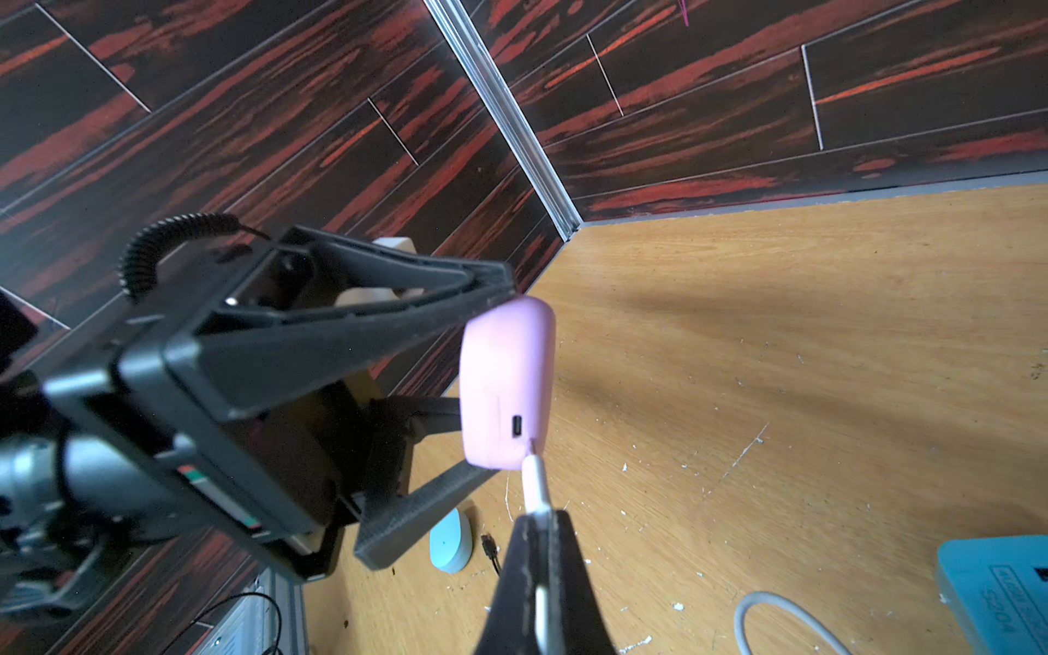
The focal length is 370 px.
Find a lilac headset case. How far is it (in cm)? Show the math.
Location: (507, 342)
Opposite edges: (500, 469), (510, 301)
Apparent size = sqrt((510 - 500)^2 + (469 - 301)^2) = 168 px
Physical size ≈ 4.8 cm
Depth = focal length * physical size / apparent size = 370 * 4.8 / 168 = 10.6 cm
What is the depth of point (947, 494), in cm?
21.4
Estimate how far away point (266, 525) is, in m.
0.108
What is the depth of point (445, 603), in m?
0.353
